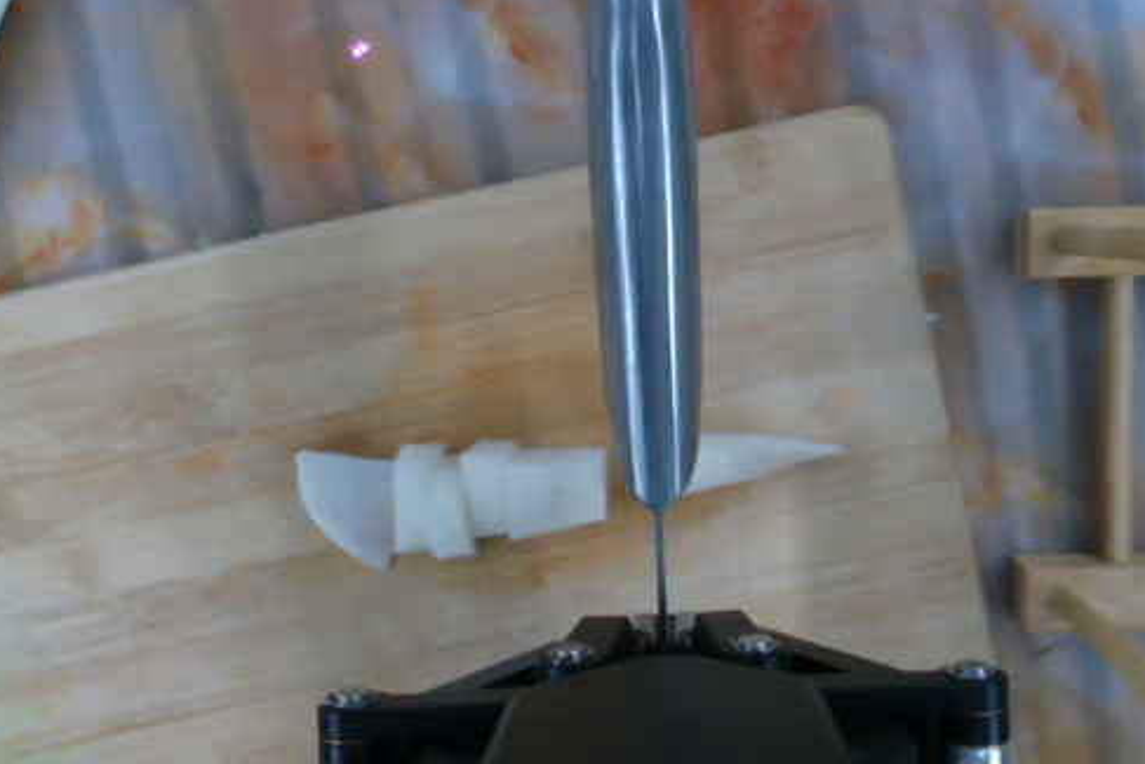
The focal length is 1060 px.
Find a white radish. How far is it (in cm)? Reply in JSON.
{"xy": [342, 480], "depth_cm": 32.7}
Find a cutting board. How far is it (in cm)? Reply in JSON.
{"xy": [149, 614], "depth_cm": 33.9}
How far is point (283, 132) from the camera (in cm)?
34.3
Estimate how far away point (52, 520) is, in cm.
33.7
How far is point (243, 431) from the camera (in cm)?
33.4
